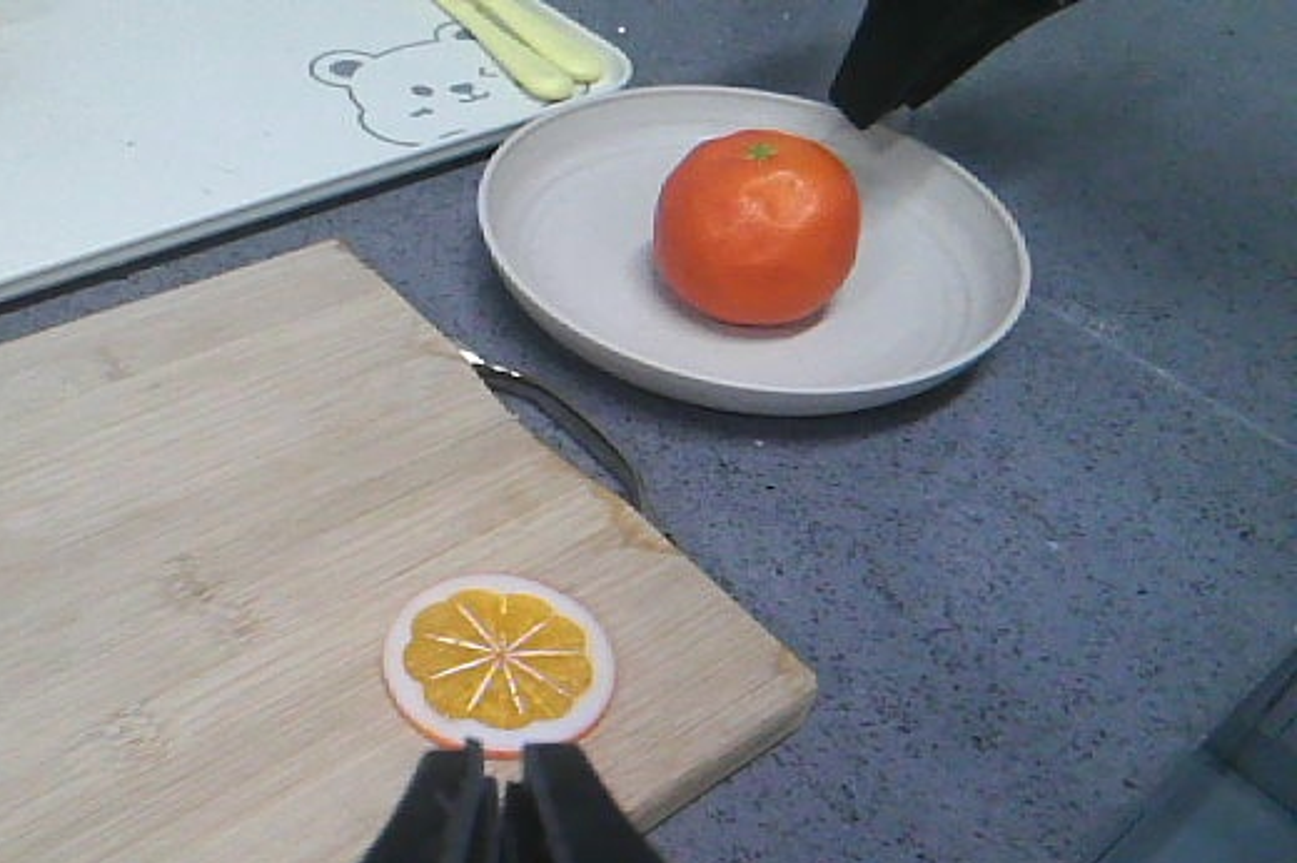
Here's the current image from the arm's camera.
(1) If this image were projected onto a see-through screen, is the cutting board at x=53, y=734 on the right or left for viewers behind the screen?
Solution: right
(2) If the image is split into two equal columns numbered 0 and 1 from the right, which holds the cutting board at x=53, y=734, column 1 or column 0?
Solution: column 1
